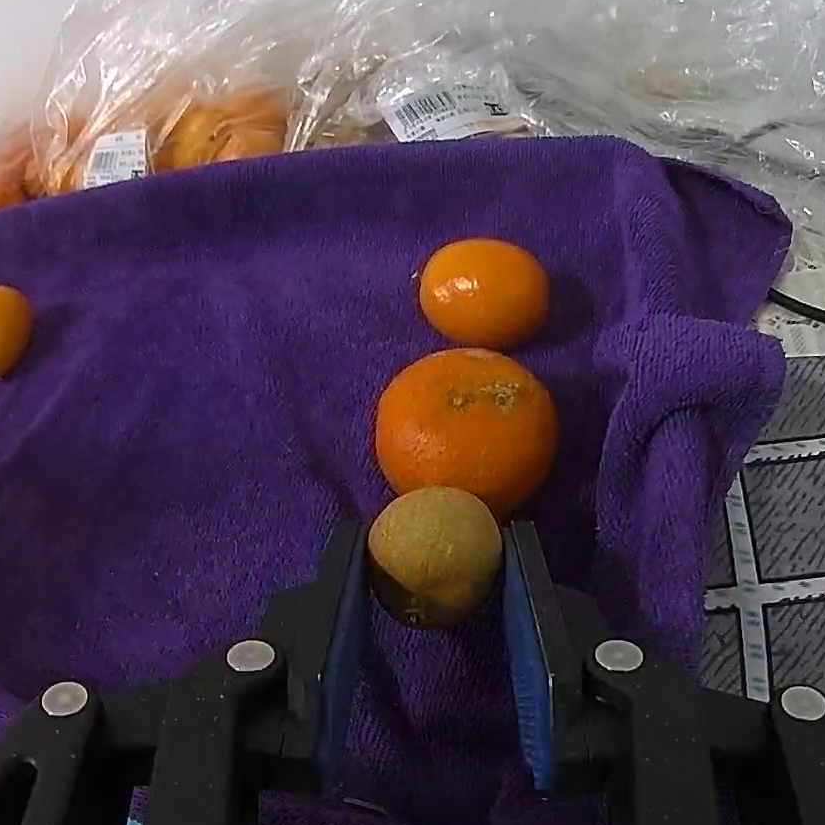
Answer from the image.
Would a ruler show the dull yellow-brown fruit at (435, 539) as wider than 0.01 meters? Yes.
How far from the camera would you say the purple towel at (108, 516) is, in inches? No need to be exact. Approximately 6 inches.
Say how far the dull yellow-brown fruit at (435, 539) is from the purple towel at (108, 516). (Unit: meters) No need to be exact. Approximately 0.11 meters.
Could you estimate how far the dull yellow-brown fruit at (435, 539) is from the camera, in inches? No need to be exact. Approximately 4 inches.
